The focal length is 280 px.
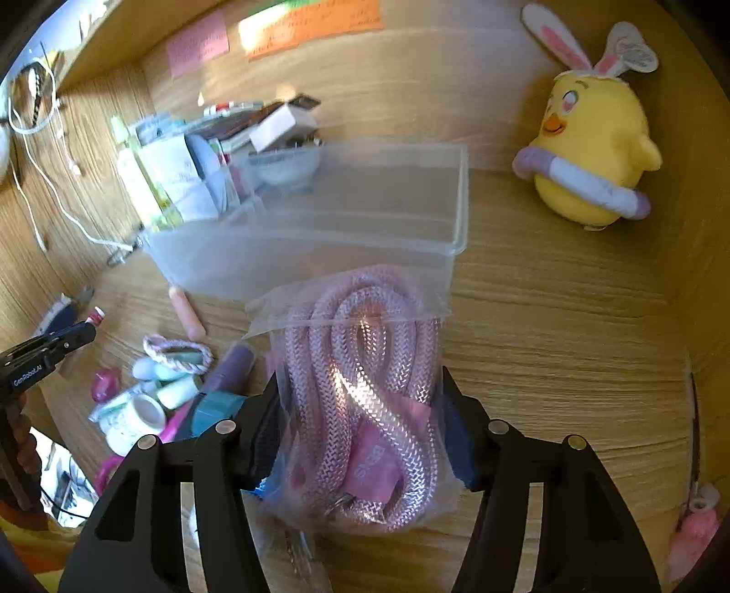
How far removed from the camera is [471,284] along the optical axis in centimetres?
19.9

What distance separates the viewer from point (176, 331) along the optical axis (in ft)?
0.689

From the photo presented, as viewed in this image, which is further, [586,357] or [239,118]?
[239,118]

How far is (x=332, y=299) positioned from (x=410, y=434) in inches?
2.31

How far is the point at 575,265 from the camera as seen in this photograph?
19.5cm

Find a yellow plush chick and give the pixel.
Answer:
(593, 155)

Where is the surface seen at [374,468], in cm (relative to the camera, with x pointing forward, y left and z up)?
(8.9, -0.5, -6.0)

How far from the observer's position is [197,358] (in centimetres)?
17.3

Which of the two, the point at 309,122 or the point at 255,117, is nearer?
the point at 255,117

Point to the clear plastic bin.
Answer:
[320, 228]

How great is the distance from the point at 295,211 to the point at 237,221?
70 millimetres

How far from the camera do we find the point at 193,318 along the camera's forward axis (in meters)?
0.202

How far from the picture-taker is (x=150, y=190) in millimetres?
305

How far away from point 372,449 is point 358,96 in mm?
401

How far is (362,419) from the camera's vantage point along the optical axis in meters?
0.094

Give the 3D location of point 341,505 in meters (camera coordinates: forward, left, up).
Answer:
(0.085, 0.007, -0.075)

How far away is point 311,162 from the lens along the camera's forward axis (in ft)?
0.866

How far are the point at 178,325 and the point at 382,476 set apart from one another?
0.714ft

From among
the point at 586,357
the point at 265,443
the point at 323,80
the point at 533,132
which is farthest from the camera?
the point at 323,80
